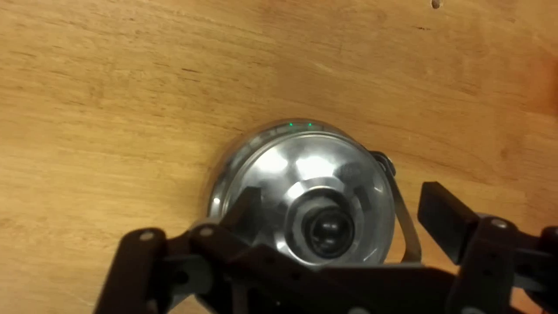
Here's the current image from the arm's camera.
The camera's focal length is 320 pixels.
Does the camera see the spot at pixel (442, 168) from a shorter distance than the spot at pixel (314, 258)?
no
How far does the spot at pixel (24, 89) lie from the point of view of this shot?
roughly 19.5 cm
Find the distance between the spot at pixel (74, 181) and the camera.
roughly 20.3 cm
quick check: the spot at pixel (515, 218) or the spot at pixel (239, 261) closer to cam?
the spot at pixel (239, 261)
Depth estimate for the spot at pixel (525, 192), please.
roughly 31.1 cm
